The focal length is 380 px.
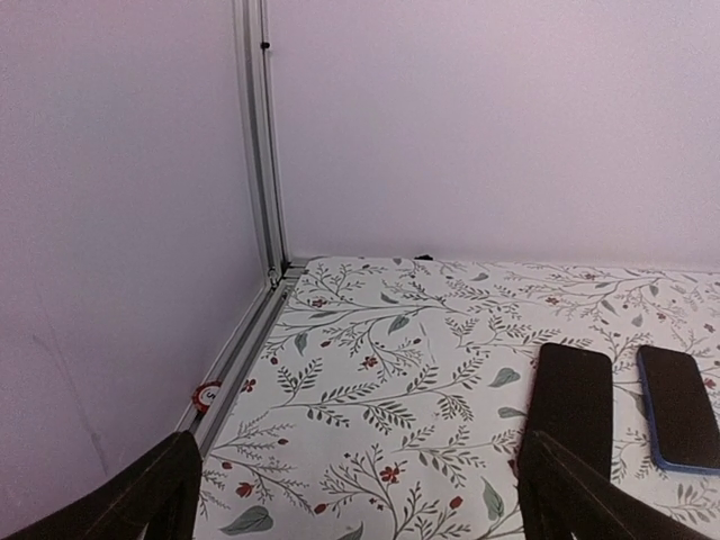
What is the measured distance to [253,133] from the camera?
44.0 cm

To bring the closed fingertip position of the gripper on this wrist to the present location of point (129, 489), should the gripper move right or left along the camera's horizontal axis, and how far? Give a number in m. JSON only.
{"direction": "left", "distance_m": 0.048}

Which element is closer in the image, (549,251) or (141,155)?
(141,155)

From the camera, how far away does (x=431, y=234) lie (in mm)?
495

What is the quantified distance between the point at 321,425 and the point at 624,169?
0.471m

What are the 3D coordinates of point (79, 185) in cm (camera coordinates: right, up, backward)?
(-17.5, 5.0, -19.5)

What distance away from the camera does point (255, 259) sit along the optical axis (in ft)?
1.606

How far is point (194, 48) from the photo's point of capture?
11.92 inches

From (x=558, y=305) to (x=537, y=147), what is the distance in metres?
0.192

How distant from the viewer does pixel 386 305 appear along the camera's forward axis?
40.4 cm

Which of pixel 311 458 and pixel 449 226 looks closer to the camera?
pixel 311 458

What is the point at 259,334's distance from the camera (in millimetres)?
380

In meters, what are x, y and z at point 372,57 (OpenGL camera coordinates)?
(0.019, 0.240, -0.402)

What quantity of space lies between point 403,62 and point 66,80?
348 millimetres

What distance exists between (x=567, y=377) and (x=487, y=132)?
291 mm

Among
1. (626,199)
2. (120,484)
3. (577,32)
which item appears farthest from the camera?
(626,199)

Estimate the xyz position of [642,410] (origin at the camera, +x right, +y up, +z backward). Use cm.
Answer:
(23.7, -12.0, -24.2)

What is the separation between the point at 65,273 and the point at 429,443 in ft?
0.869

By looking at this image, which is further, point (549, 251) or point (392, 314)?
point (549, 251)

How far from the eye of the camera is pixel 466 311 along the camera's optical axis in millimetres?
385

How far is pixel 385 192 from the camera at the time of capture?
1.570 ft

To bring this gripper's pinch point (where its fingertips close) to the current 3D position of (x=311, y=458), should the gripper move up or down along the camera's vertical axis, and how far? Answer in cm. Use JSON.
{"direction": "down", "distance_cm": 8.1}

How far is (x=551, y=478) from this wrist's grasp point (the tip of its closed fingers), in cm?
5.0

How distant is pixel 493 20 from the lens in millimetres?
359

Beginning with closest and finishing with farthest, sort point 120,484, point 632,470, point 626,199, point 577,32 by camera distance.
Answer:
point 120,484 → point 632,470 → point 577,32 → point 626,199

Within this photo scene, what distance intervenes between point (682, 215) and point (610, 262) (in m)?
0.141

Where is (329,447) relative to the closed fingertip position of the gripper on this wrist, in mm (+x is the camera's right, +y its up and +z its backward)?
(-20, -76, -156)
